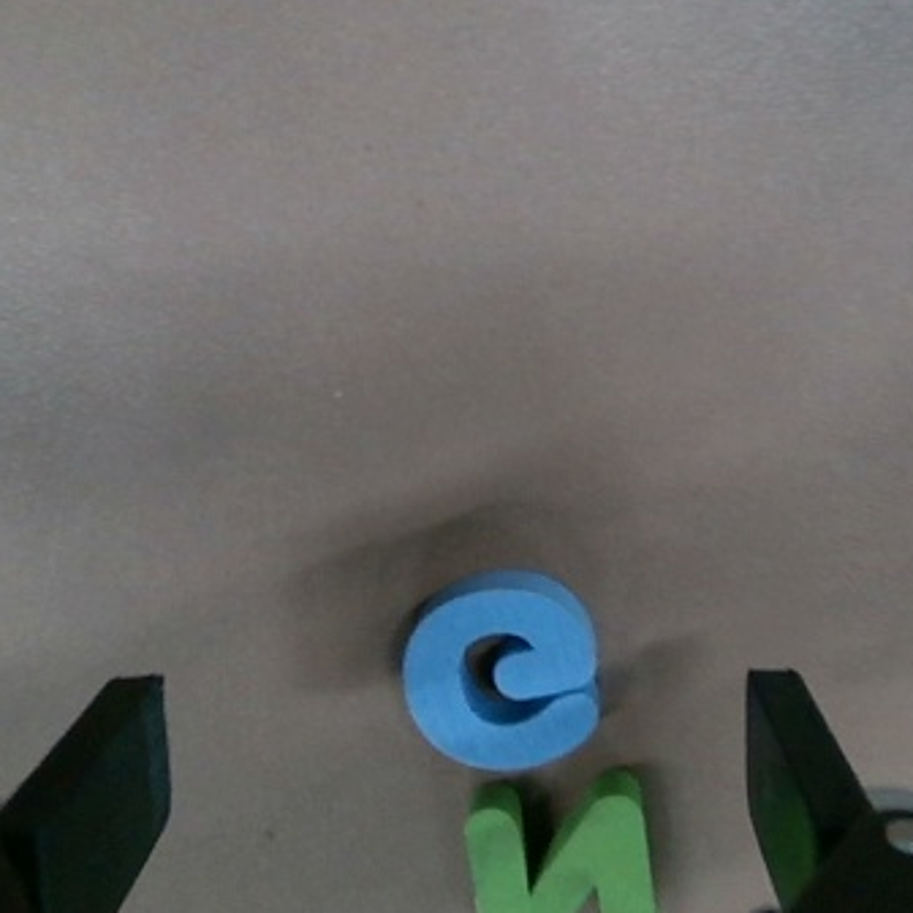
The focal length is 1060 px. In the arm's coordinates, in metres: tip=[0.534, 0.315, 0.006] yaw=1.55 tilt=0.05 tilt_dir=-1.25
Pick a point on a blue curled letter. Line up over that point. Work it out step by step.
Blue curled letter: at (533, 718)
Spot straight below the gripper: (459, 681)
Gap right in the picture ≈ 0.012 m
Gap up in the picture ≈ -0.007 m
Picture right, in the arm's axes = (cos(yaw), sin(yaw)) = (cos(1.55), sin(1.55)) = (0.021, 1.000)
Picture up, in the arm's axes = (-sin(yaw), cos(yaw)) = (-1.000, 0.021)
Move = gap right × picture right + gap up × picture up = 0.012 × (0.021, 1.000) + (-0.007) × (-1.000, 0.021) = (0.007, 0.012) m
Target = tip + move = (0.534, 0.315) + (0.007, 0.012) = (0.541, 0.327) m
Distance to move = √(0.007² + 0.012²) = 0.014 m
Lined up already (within 0.02 m)? 0.014 < 0.02, so yes
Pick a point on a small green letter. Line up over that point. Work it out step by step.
Small green letter: at (601, 854)
Spot straight below the gripper: (459, 681)
Gap right in the picture ≈ 0.023 m
Gap up in the picture ≈ -0.032 m
Picture right, in the arm's axes = (cos(yaw), sin(yaw)) = (cos(1.55), sin(1.55)) = (0.021, 1.000)
Picture up, in the arm's axes = (-sin(yaw), cos(yaw)) = (-1.000, 0.021)
Move = gap right × picture right + gap up × picture up = 0.023 × (0.021, 1.000) + (-0.032) × (-1.000, 0.021) = (0.032, 0.022) m
Target = tip + move = (0.534, 0.315) + (0.032, 0.022) = (0.566, 0.337) m
Distance to move = √(0.032² + 0.022²) = 0.039 m
Lined up already (within 0.02 m)? 0.039 ≥ 0.02, so no
